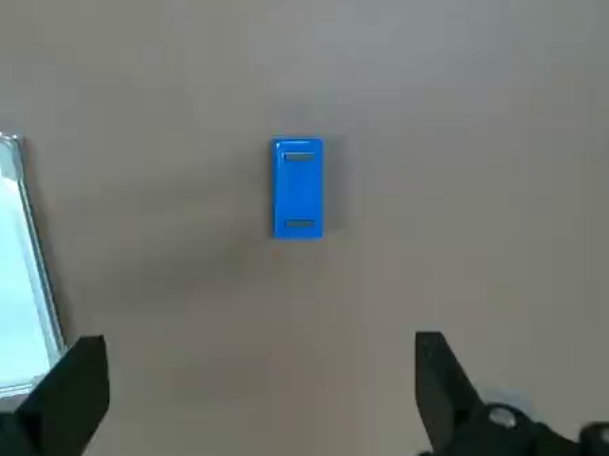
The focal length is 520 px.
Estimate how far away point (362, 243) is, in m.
0.59
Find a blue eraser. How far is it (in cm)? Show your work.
Location: (297, 157)
Opposite edges: (297, 139), (297, 238)
Apparent size = 238 - 139 = 99 px
Real size ≈ 10.6 cm
Depth = focal length · real size / apparent size = 520 · 10.6 / 99 = 55.7 cm
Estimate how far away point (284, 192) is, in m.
0.55
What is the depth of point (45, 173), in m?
0.59
